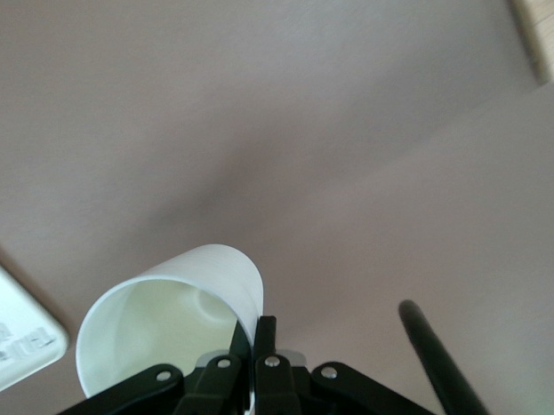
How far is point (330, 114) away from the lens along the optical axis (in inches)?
12.73

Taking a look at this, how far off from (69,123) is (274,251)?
236mm

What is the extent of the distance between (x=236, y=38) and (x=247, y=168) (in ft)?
0.383

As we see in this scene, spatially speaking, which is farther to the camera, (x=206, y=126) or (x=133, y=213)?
(x=133, y=213)

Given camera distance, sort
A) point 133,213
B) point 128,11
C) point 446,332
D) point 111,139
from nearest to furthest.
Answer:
point 128,11
point 111,139
point 133,213
point 446,332

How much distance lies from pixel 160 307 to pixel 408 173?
26.3 cm

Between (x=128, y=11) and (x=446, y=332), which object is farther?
(x=446, y=332)

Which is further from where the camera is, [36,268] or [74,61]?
[36,268]

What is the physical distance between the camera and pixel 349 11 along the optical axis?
0.294m

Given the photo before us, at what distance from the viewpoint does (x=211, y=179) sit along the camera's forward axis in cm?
34.4

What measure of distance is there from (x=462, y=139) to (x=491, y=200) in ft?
0.246

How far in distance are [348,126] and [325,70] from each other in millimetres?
55

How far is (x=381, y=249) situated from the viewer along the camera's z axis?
372 millimetres

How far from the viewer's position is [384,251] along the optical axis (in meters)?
0.373

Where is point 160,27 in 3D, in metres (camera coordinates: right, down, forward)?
(-0.101, -0.156, 0.297)

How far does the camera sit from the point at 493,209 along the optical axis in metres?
0.357

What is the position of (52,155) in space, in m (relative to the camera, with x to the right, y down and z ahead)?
(-0.219, -0.050, 0.334)

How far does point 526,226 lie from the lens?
1.196 ft

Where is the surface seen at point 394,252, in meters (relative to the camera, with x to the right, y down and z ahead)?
(0.128, 0.049, 0.374)

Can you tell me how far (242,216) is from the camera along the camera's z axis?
1.173ft

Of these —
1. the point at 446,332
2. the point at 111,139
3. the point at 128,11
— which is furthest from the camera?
the point at 446,332

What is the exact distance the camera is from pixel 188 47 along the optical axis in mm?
303

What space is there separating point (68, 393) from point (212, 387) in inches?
18.06
